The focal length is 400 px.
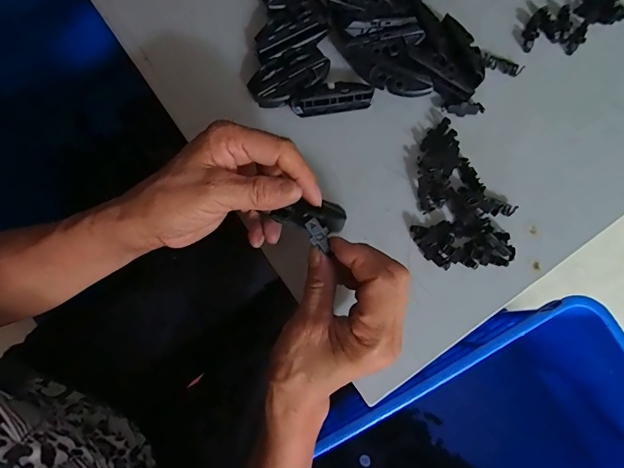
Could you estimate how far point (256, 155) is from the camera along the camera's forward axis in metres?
0.260

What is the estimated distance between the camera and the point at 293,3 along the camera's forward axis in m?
0.368

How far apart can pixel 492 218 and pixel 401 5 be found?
208 mm

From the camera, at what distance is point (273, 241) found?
0.290m

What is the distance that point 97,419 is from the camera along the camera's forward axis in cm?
38.8

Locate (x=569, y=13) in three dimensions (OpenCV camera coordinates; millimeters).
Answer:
(236, -203, 369)

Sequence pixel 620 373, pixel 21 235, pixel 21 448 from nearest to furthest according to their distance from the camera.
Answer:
pixel 21 448, pixel 21 235, pixel 620 373

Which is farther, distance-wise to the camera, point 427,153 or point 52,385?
point 52,385

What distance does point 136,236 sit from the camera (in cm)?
25.9

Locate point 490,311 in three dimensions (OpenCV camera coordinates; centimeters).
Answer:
(14.2, 6.2, 32.1)

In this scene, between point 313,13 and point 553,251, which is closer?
point 553,251

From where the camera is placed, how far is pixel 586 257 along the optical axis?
2.926 feet

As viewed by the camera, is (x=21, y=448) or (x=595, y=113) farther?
(x=595, y=113)

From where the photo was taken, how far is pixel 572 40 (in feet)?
1.200

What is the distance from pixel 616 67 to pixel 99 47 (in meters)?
0.892

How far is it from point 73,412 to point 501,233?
421mm

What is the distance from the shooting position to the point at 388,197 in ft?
1.131

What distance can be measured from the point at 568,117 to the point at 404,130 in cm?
14.4

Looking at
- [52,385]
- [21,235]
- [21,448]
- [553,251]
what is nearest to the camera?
[21,448]

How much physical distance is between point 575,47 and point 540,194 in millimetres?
146

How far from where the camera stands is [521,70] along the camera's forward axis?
1.179 ft

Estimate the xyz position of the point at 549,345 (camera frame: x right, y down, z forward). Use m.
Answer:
(0.422, 0.198, 0.715)

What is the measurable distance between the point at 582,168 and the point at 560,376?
1.725ft
